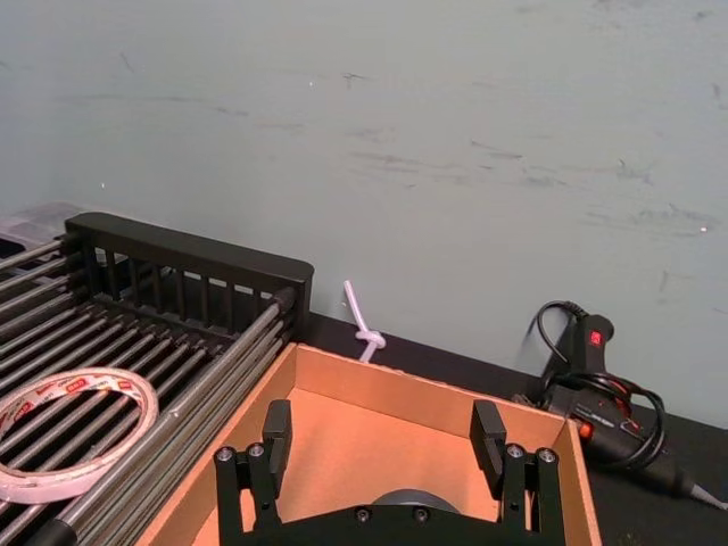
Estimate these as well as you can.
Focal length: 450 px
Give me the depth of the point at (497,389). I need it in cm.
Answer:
37.9 cm
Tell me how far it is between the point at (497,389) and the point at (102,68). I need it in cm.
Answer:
46.9 cm
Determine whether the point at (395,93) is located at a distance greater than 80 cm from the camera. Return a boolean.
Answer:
False
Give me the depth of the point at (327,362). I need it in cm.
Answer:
33.1 cm
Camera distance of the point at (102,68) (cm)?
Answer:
42.3 cm
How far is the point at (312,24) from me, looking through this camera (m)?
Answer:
0.345 m
